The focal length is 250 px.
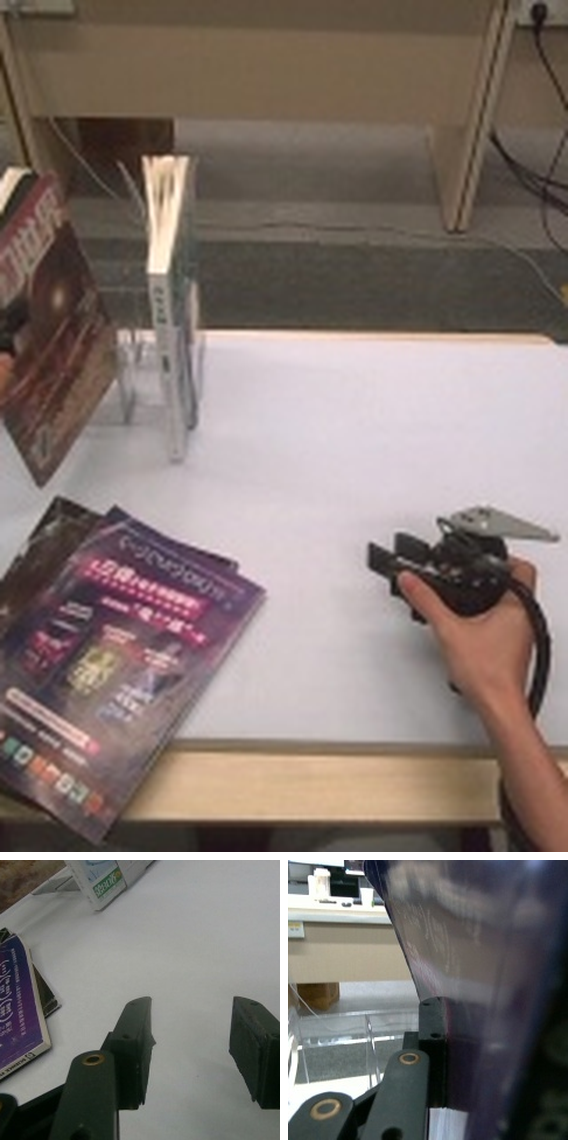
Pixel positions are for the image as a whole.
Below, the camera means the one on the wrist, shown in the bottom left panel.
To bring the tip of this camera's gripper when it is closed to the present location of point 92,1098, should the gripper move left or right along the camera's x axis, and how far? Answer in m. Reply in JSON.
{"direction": "left", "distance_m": 0.032}

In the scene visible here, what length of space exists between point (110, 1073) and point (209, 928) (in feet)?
0.595

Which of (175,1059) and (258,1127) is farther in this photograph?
(175,1059)

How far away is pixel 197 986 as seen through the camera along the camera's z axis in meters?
0.175

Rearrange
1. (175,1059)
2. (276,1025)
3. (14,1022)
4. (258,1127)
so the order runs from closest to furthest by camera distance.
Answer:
(276,1025) → (258,1127) → (175,1059) → (14,1022)

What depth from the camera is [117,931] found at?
269mm

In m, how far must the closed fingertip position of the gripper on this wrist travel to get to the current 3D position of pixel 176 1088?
0.047

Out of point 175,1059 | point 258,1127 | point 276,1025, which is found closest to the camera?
point 276,1025

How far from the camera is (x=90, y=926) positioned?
0.994ft

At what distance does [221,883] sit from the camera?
0.251 metres

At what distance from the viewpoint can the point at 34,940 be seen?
33.7 cm

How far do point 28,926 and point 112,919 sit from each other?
15.5 cm

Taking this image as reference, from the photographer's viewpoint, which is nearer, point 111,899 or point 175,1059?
point 175,1059

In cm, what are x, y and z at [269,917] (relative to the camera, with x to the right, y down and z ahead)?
(10.3, -6.5, 19.1)

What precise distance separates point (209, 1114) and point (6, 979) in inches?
9.14

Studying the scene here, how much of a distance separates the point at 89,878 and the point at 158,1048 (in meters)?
0.226

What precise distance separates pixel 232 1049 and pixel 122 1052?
50mm

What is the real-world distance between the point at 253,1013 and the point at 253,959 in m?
0.102

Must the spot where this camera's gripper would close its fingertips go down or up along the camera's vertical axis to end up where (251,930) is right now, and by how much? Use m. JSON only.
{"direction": "up", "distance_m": 0.061}

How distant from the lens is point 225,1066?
131 millimetres

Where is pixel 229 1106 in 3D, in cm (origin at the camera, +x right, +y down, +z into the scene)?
(4.3, 5.1, 11.7)

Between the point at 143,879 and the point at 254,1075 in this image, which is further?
the point at 143,879

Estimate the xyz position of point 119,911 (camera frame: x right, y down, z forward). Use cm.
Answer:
(-2.3, -10.2, 29.7)

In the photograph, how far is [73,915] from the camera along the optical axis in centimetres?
34.2

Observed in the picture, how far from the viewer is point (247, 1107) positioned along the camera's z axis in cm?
11.4

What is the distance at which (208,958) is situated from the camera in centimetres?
18.9

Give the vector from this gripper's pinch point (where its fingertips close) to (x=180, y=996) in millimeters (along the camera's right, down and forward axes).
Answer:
(7, -9, 65)
